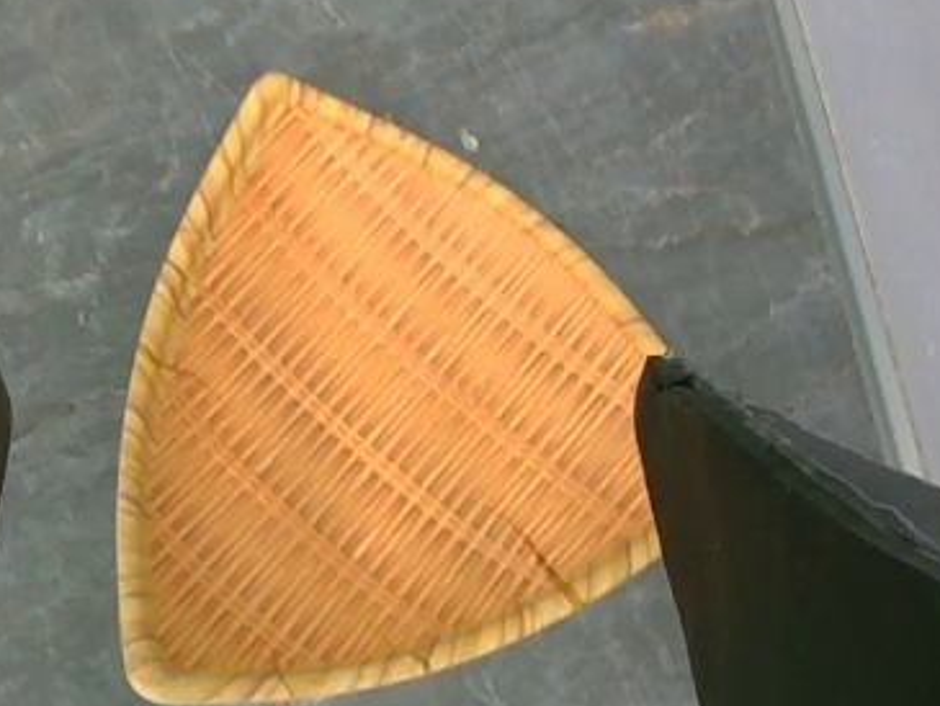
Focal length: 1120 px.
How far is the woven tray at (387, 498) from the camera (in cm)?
40.4
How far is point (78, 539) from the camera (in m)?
0.404
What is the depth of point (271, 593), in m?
0.378
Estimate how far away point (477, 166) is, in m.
0.467
